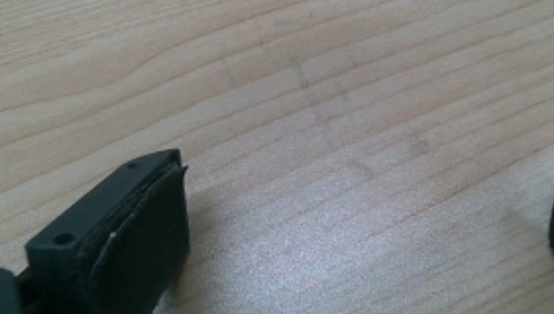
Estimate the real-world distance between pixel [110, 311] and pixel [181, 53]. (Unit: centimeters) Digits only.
8.5

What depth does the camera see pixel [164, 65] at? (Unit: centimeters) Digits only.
13.1

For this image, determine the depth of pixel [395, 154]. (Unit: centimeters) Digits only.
11.0

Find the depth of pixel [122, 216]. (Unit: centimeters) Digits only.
7.2

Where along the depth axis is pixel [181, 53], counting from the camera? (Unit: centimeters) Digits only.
13.3

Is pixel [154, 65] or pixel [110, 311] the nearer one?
pixel [110, 311]

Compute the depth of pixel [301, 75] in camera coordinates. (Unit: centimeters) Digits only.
12.5

